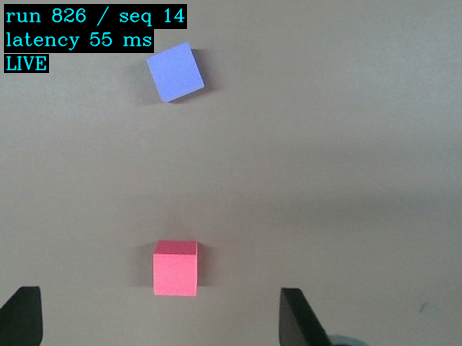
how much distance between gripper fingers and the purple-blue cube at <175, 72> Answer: 16.2 inches
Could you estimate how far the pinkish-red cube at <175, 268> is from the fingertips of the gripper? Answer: 16.5 inches
